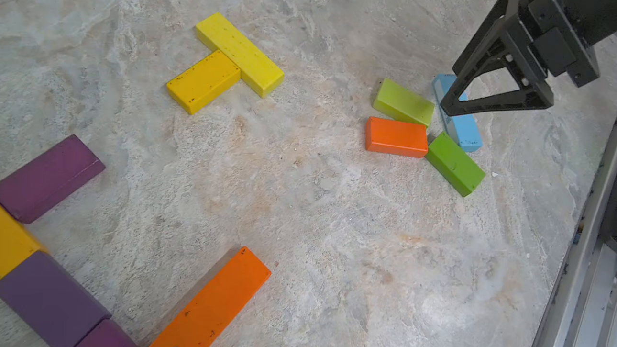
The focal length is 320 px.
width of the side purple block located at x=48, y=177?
1.3 inches
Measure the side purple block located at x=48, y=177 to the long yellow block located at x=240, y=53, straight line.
6.8 inches
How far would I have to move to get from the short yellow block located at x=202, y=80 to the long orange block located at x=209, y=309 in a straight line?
6.9 inches
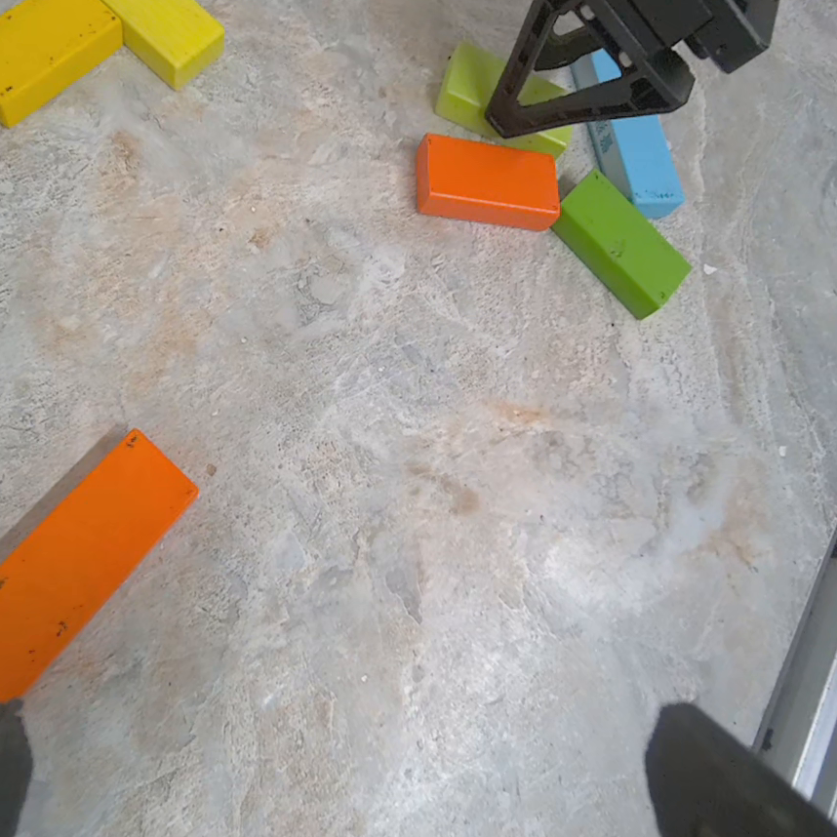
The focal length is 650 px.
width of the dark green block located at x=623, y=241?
1.3 inches
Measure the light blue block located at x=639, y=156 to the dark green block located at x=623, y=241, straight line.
1.8 inches
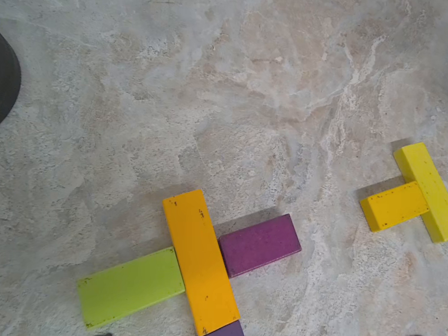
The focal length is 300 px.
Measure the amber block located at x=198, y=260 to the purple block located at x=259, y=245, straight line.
1.7 inches
